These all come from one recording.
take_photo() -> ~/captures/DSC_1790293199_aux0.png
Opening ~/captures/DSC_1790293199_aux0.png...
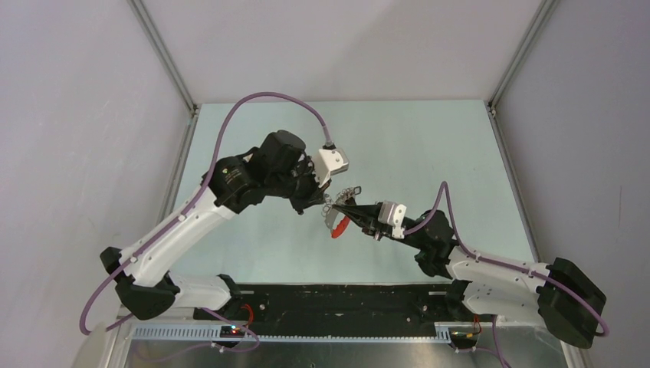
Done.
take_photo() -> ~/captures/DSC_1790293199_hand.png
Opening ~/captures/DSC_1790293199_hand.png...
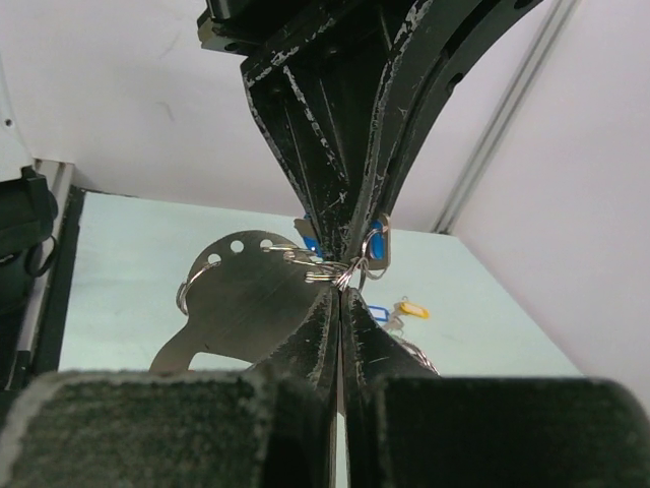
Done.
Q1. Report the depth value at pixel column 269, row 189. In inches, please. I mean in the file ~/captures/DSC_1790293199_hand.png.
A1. 32.0

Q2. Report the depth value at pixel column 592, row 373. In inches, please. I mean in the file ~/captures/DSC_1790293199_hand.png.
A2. 26.2

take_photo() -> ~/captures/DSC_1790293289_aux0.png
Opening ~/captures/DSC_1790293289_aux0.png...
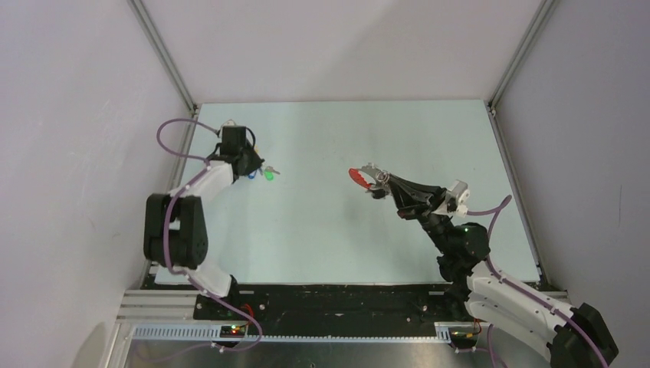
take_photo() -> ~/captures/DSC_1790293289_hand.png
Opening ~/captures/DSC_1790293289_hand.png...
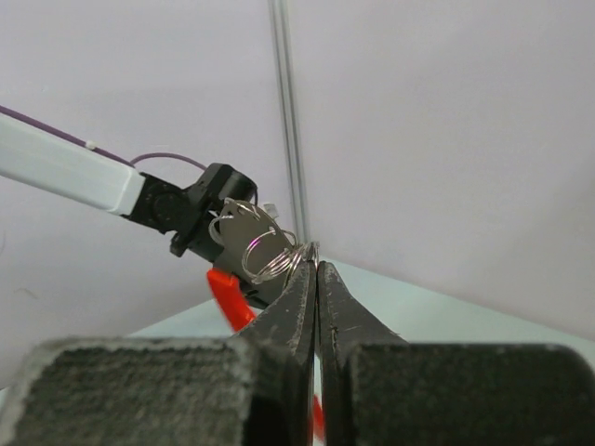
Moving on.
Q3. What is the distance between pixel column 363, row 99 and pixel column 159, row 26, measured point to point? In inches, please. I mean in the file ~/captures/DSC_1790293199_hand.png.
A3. 22.7

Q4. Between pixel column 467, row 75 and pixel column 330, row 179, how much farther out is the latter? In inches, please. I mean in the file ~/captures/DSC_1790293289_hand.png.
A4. 12.4

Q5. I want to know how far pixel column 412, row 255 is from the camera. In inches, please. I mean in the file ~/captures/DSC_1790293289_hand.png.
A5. 32.5

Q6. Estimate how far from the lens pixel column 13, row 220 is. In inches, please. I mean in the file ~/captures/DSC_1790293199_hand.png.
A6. 14.0

